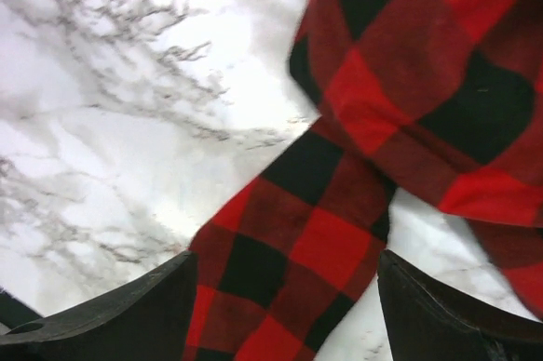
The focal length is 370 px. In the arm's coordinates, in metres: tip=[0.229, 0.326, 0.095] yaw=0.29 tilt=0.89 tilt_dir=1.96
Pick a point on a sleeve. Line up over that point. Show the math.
Sleeve: pixel (288, 247)
Where the gripper would land: (304, 247)
Gap right in the image ≈ -0.010 m
Gap up in the image ≈ 0.000 m
Image right, in the arm's axes = (cos(yaw), sin(yaw)) = (cos(0.29), sin(0.29)) = (0.958, 0.286)
Image up, in the arm's axes = (-sin(yaw), cos(yaw)) = (-0.286, 0.958)
Move = gap right × image right + gap up × image up = -0.010 × (0.958, 0.286) + 0.000 × (-0.286, 0.958) = (-0.010, -0.003) m
Goal = tip + move = (0.229, 0.326) + (-0.010, -0.003) = (0.219, 0.323) m
Distance to move = √((-0.010)² + (-0.003)²) = 0.010 m
Lined up before moving (within 0.02 m)? 0.010 < 0.02, so yes
